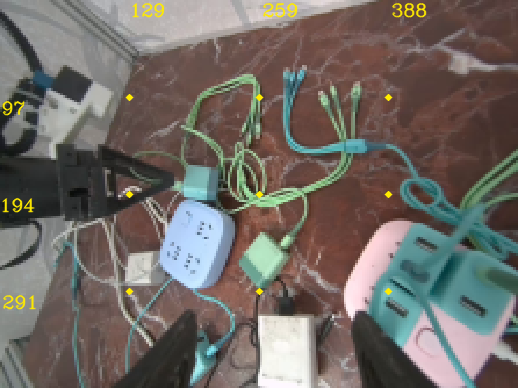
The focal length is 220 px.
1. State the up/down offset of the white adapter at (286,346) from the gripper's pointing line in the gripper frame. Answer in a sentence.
Moving 4.8 in down aligns it.
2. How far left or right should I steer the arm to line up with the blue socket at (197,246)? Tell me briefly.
For the blue socket at (197,246): 3.7 in to the left.
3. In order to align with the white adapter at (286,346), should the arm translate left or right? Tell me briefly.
Right, I think.
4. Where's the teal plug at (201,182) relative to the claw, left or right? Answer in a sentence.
For the teal plug at (201,182), it's left.
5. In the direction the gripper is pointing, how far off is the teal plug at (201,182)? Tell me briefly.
Roughly 8.3 in ahead of the tips.
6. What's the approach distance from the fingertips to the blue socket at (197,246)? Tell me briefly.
Approximately 6.5 in.
